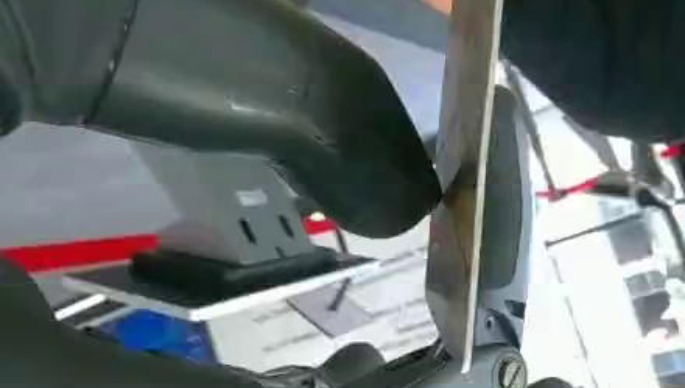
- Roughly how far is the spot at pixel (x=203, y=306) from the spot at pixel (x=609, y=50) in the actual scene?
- 69.2cm
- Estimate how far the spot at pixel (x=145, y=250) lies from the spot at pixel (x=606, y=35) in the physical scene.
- 94.1cm
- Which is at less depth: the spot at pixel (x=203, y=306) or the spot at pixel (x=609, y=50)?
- the spot at pixel (x=609, y=50)
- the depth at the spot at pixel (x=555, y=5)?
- 77.7cm
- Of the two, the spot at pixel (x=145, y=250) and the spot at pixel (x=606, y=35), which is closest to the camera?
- the spot at pixel (x=606, y=35)
